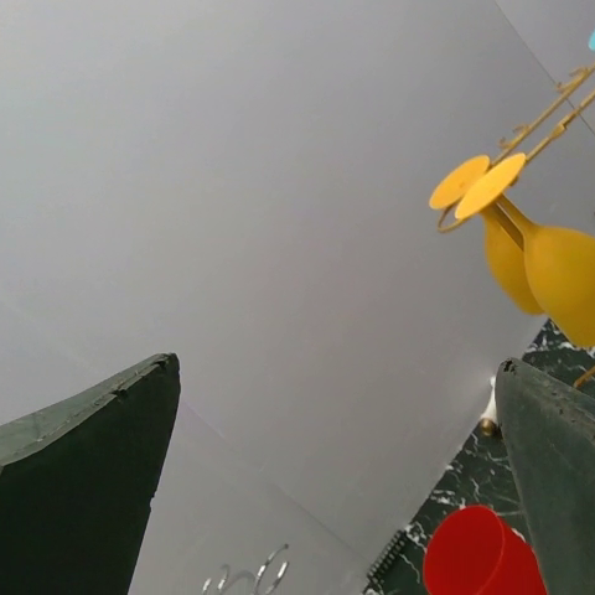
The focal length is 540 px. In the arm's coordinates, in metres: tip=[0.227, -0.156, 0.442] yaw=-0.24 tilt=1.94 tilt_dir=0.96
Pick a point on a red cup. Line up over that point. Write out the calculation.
Red cup: pixel (479, 563)
Going straight down, the gripper lands: below the image
Gap right in the image ≈ -0.120 m
Gap up in the image ≈ 0.220 m
Image right, in the arm's axes = (cos(yaw), sin(yaw)) = (cos(-0.24), sin(-0.24)) = (0.971, -0.238)
Image up, in the arm's axes = (-sin(yaw), cos(yaw)) = (0.238, 0.971)
Move = gap right × image right + gap up × image up = -0.120 × (0.971, -0.238) + 0.220 × (0.238, 0.971) = (-0.064, 0.242) m
Target = tip + move = (0.227, -0.156) + (-0.064, 0.242) = (0.163, 0.086) m
Length of the move = √((-0.064)² + 0.242²) = 0.250 m
Lined up already (within 0.02 m)? 0.250 ≥ 0.02, so no
